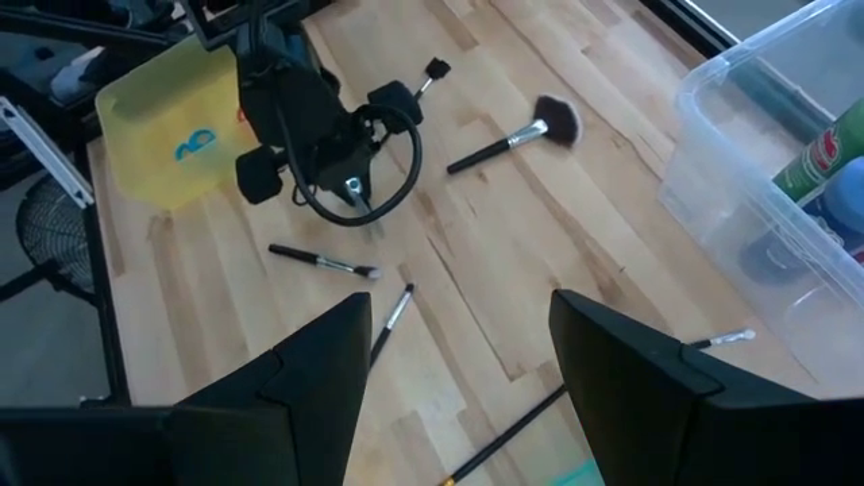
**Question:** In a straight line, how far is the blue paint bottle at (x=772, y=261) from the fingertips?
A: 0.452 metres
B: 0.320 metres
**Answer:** B: 0.320 metres

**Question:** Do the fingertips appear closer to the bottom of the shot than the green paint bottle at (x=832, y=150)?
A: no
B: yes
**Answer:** B: yes

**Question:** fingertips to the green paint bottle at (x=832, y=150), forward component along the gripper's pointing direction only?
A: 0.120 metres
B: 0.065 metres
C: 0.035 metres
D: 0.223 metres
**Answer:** D: 0.223 metres

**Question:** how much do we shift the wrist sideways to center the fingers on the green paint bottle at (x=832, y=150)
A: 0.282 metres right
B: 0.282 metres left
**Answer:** A: 0.282 metres right

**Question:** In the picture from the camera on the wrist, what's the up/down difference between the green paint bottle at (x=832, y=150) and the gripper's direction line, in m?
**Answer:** 0.006 metres up

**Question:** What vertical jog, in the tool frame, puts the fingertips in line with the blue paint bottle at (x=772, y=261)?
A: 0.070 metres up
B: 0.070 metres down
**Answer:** B: 0.070 metres down

